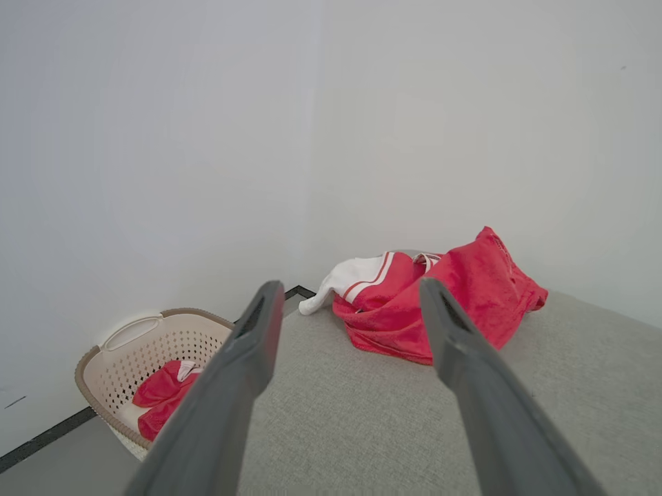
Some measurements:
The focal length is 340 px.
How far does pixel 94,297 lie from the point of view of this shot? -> 57.0 centimeters
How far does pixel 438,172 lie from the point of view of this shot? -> 68.0 centimeters
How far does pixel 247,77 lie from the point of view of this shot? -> 64.7 centimeters
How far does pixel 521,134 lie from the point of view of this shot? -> 57.1 centimeters
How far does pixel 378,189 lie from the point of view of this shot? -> 77.4 centimeters
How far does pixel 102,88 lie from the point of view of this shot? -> 47.4 centimeters
